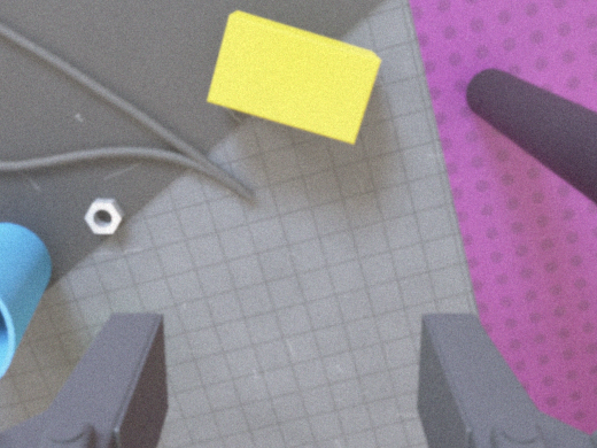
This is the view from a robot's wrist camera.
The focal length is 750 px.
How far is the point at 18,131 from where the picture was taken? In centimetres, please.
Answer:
Roughly 45.9 cm
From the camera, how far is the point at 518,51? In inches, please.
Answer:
Roughly 52.7 in
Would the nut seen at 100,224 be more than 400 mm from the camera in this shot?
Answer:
Yep
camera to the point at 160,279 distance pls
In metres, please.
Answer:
Roughly 0.491 m
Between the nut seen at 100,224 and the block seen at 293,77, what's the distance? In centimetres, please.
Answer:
Roughly 16.3 cm
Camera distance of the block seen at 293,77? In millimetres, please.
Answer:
Roughly 396 mm
